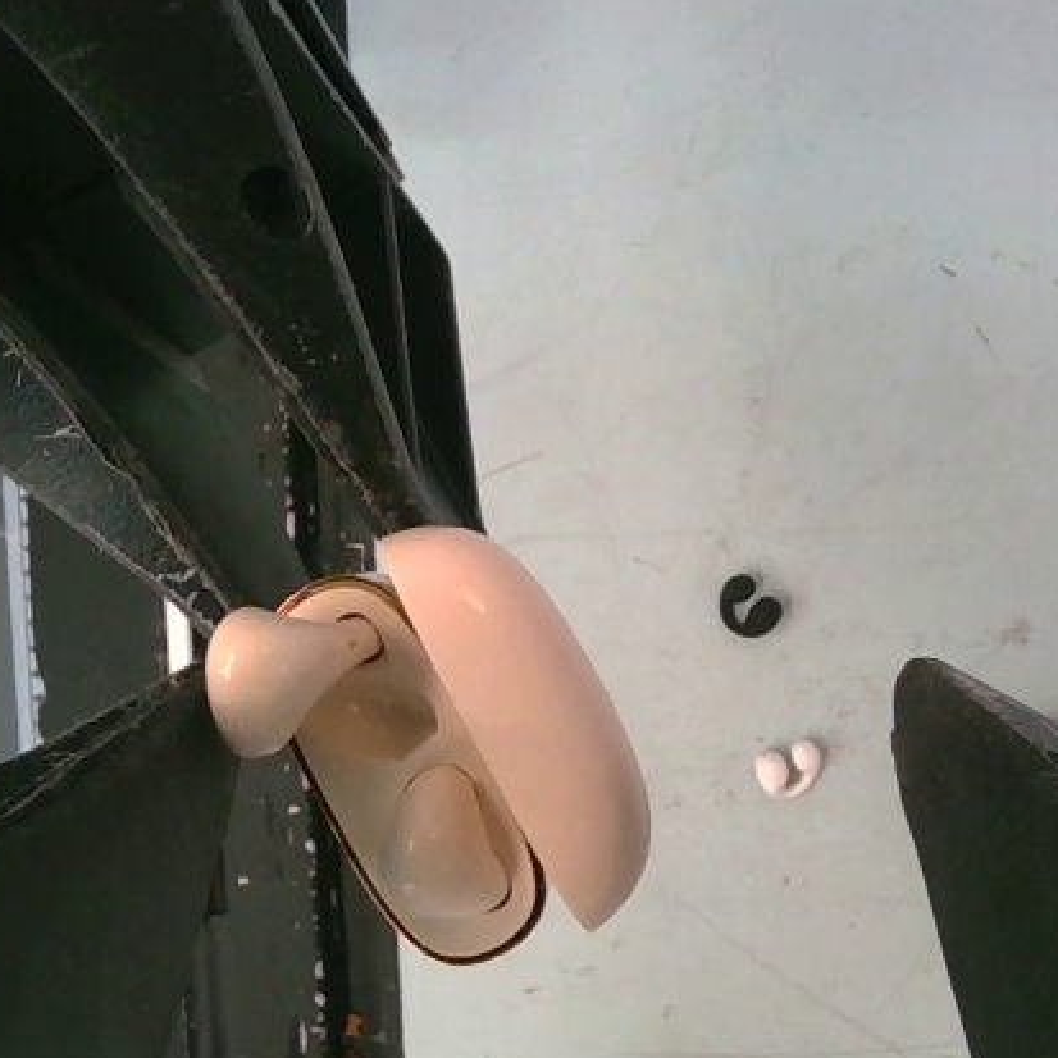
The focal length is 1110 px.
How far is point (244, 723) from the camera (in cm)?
13.1
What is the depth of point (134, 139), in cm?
11.7
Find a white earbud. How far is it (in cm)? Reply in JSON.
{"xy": [275, 659], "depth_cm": 12.8}
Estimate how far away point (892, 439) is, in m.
0.457
